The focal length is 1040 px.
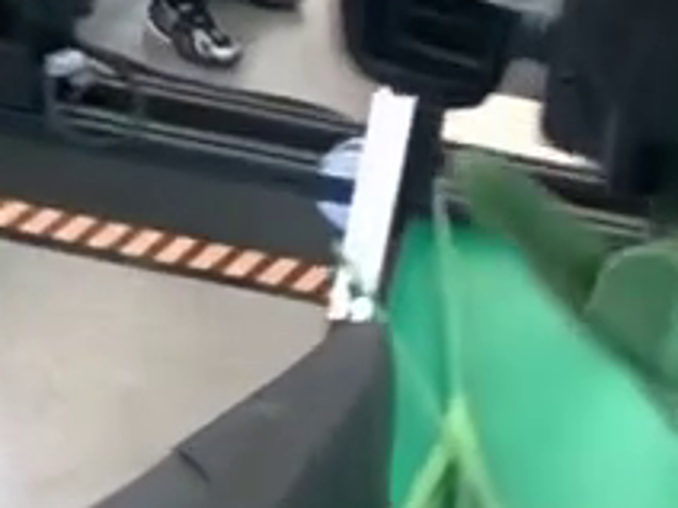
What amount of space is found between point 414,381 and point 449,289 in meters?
0.081

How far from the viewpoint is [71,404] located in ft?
5.414

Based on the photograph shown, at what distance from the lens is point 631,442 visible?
0.506 metres

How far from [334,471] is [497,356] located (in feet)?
1.566

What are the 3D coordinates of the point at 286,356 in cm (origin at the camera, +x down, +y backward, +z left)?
(17.0, -177.3, 8.1)

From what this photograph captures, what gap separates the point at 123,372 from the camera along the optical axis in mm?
1716

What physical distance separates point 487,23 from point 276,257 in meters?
1.770

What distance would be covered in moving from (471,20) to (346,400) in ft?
0.546

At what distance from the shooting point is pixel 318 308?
187.8 centimetres

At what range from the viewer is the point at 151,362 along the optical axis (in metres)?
1.734

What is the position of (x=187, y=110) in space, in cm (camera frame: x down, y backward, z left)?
(-9.9, -71.9, 10.1)

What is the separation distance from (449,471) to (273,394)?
0.393 meters

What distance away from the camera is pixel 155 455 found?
5.183 feet

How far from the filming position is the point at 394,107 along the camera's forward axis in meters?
0.588

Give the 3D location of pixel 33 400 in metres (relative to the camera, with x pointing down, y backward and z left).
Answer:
(0.222, -1.651, 0.456)

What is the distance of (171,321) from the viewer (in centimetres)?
182.6

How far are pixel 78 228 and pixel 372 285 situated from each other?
152.4 centimetres

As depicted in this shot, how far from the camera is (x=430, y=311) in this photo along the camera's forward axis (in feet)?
1.870
